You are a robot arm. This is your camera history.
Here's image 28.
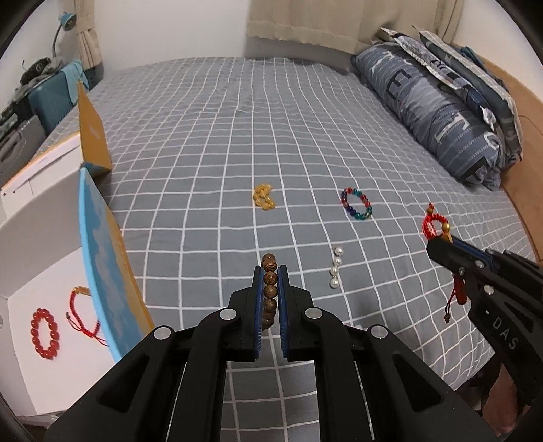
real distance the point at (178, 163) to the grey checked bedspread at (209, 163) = 61 millimeters
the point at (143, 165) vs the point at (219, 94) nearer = the point at (143, 165)
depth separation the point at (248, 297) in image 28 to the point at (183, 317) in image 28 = 119 millimeters
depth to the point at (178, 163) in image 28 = 366 millimeters
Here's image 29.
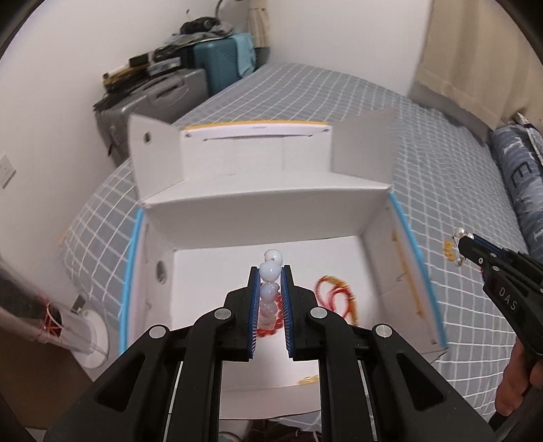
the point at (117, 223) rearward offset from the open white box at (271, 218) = 58 millimeters
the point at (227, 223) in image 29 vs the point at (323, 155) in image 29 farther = the point at (323, 155) in image 29
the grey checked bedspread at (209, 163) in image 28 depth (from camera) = 375 millimeters
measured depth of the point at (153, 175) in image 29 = 266 millimeters
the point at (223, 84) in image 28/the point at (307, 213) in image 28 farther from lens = the point at (223, 84) in image 28
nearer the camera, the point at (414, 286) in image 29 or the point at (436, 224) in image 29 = the point at (414, 286) in image 29
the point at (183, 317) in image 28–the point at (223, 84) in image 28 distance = 793 millimeters
